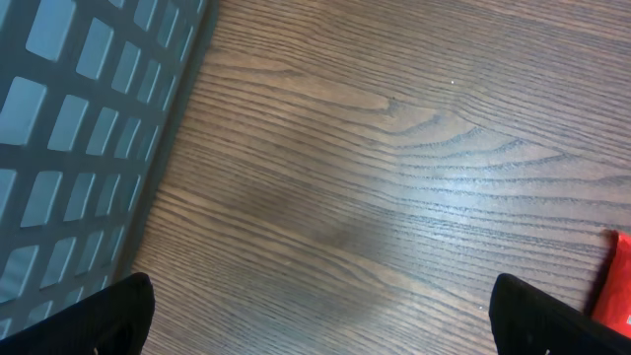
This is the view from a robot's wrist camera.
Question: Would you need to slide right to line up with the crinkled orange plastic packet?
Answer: yes

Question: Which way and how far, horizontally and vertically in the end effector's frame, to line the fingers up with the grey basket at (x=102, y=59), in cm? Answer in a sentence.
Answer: The alignment correction needed for the grey basket at (x=102, y=59) in the end effector's frame is 9.9 cm left and 5.7 cm up.

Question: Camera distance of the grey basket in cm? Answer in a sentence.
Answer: The grey basket appears at a camera distance of 14.7 cm.

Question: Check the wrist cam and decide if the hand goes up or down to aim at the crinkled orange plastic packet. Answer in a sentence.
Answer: For pointing at the crinkled orange plastic packet, the required shift in the wrist image is down.

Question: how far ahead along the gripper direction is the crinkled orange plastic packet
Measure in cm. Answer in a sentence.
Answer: To be level with the crinkled orange plastic packet, the gripper must still advance 7.8 cm.

